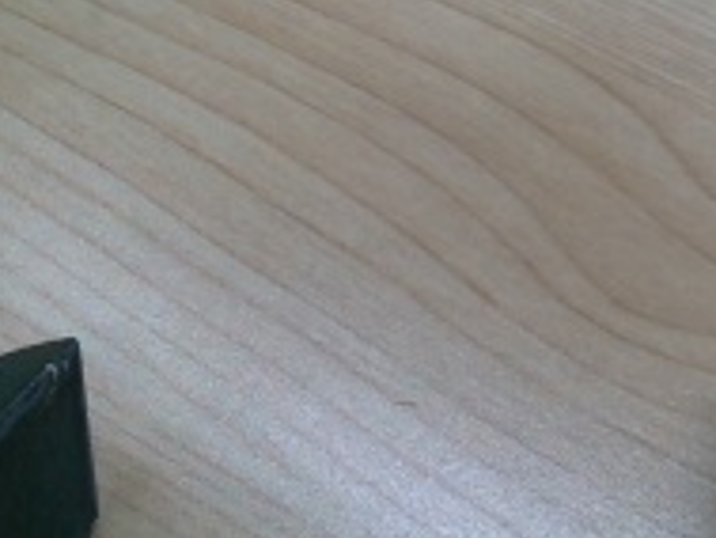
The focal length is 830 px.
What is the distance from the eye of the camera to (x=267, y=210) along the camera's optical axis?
0.124 meters

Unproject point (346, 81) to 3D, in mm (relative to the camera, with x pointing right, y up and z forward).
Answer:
(-2, 30, 137)

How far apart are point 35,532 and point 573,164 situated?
3.59 inches

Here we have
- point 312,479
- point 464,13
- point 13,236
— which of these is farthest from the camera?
point 464,13

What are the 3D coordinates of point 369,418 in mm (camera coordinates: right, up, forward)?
(1, -19, 106)

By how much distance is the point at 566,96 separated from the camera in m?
0.134

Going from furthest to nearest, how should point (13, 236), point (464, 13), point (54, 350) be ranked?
point (464, 13), point (13, 236), point (54, 350)

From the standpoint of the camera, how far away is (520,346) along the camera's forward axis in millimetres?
110

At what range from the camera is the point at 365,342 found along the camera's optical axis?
0.111 m

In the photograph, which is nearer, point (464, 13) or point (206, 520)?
point (206, 520)

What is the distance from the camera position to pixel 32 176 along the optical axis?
0.128 meters

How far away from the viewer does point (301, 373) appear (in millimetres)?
109

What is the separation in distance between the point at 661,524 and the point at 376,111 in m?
0.075

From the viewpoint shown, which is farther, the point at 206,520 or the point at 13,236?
the point at 13,236

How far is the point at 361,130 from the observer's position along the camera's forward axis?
0.131m

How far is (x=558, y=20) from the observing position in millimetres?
144

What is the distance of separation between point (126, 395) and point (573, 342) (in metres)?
0.060

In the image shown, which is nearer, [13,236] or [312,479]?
[312,479]

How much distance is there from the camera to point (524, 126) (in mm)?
131

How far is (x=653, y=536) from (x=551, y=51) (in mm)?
81

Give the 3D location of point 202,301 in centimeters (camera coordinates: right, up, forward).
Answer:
(-2.2, -0.5, 11.5)

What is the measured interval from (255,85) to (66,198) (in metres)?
0.035
